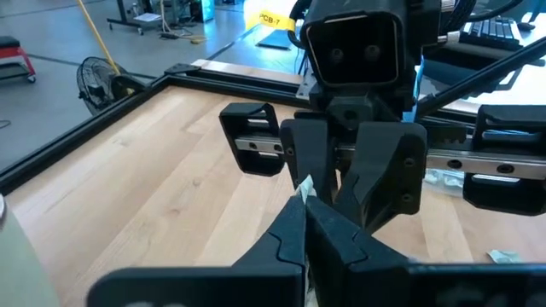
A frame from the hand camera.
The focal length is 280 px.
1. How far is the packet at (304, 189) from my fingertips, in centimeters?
It's 1 centimeter.
